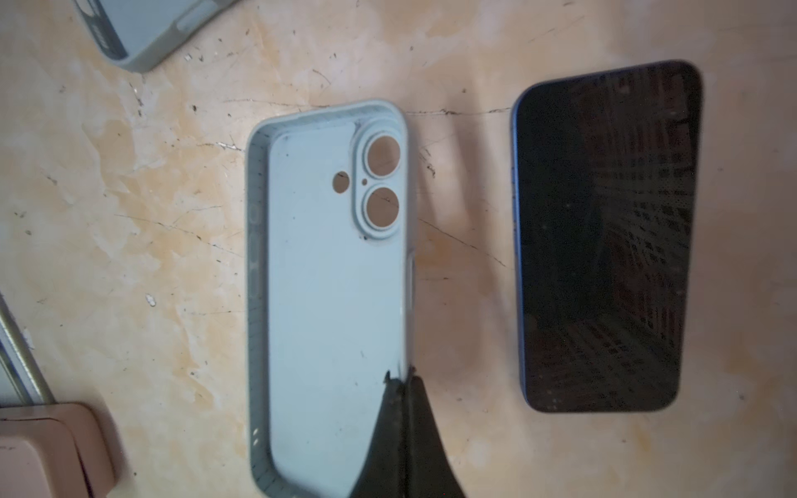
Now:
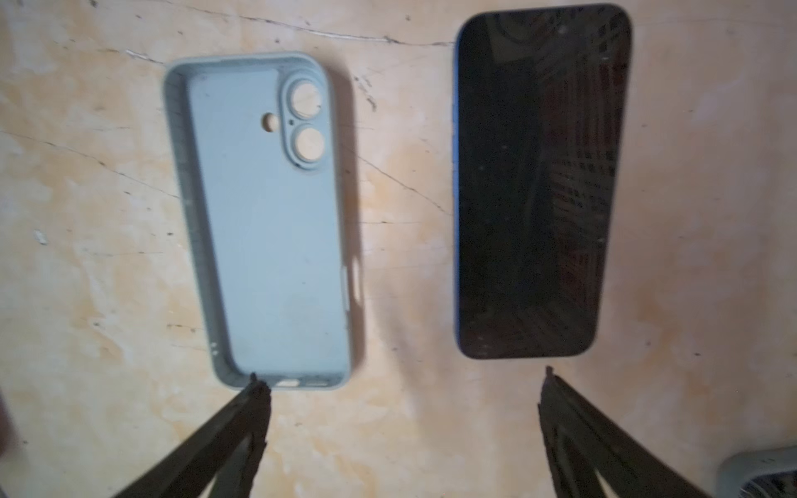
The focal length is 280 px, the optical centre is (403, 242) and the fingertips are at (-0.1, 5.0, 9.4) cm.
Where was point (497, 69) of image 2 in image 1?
[559, 130]
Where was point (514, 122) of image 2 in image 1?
[576, 180]
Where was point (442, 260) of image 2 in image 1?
[505, 313]
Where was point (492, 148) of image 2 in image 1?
[555, 207]
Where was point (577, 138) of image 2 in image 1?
[642, 193]
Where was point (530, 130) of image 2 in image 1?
[594, 188]
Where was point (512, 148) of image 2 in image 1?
[576, 207]
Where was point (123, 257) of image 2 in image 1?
[215, 316]
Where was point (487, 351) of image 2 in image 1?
[557, 405]
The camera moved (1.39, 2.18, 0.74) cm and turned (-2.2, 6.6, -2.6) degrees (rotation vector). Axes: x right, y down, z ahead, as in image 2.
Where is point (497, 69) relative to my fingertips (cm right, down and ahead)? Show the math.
In image 1: (559, 130)
Lens distortion: small
Without the rotation = (559, 130) rotated by (2.2, -6.6, 2.6) degrees = (526, 130)
Parallax in y = 130 - 69 = 61 px
Pixels from centre = 130 - 242 = -112 px
Depth = (focal length × move down - pixels from centre × move ahead) / parallax = (280 × 2.18 - (-112) × 0.74) / 61 = (610.4 - (-82.88)) / 61 = 693.28 / 61 = 11.4 cm
Right of the camera ≈ 3.8 cm
Down from the camera ≈ -6.7 cm
From the fingertips = (right, down, depth) - fingertips = (3.8, -6.7, 11.4) - (-0.1, 5.0, 9.4) = (3.9, -11.7, 2.0) cm
Between the fingers? no
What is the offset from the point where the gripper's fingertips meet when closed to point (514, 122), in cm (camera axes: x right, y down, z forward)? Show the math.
In image 1: (576, 180)
Lens distortion: small
Without the rotation = (576, 180) rotated by (2.2, -6.6, 2.6) degrees = (538, 180)
Parallax in y = 180 - 122 = 58 px
Pixels from centre = 180 - 242 = -62 px
Depth = (focal length × move down - pixels from centre × move ahead) / parallax = (280 × 2.18 - (-62) × 0.74) / 58 = (610.4 - (-45.88)) / 58 = 656.28 / 58 = 11.3 cm
Right of the camera ≈ 4.5 cm
Down from the camera ≈ -4.6 cm
From the fingertips = (right, down, depth) - fingertips = (4.5, -4.6, 11.3) - (-0.1, 5.0, 9.4) = (4.6, -9.6, 1.9) cm
Between the fingers? no
